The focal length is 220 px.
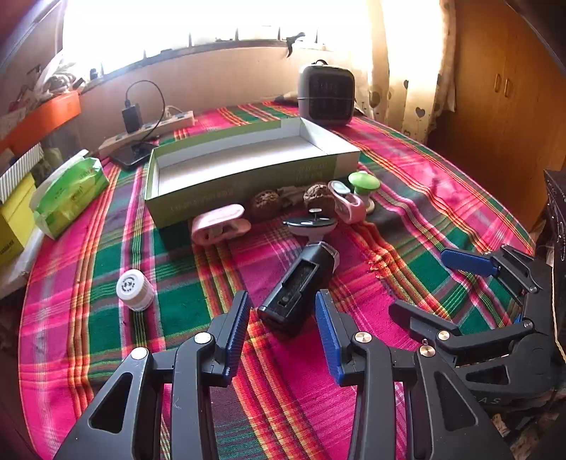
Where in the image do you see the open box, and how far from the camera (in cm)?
(248,159), 28.2 cm

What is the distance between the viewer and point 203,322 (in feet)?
0.434

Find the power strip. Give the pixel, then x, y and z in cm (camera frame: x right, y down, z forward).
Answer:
(148, 130), at (-30.7, -25.2, 38.4)

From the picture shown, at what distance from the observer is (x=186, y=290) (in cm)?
14.8

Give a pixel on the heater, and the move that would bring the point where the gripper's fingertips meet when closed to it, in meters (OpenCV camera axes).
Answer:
(325, 93), offset (0.083, -0.318, 0.216)

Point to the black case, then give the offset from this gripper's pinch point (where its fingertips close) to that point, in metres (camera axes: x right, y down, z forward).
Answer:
(299, 284), offset (0.010, -0.008, 0.000)

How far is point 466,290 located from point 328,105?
1.280 feet

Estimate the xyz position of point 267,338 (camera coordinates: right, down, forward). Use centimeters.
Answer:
(-1.0, 6.1, 12.6)

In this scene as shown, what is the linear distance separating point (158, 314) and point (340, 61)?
2.920ft

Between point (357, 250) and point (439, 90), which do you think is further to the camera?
point (439, 90)

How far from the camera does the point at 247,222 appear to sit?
18.7 cm

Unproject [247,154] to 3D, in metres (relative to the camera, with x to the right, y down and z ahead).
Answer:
(-0.051, -0.124, 0.294)

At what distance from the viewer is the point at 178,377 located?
54 millimetres

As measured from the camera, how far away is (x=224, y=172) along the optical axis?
0.258 m

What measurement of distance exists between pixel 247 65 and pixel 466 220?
2.234 ft

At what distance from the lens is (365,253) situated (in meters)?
0.173

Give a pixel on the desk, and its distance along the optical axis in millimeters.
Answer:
(406, 170), 285 millimeters

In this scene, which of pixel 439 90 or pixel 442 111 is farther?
pixel 442 111

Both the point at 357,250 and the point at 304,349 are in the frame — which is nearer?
the point at 304,349

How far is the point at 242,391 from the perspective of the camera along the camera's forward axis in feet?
0.336

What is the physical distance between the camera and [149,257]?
0.168 metres

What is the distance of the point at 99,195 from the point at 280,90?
2.032 ft
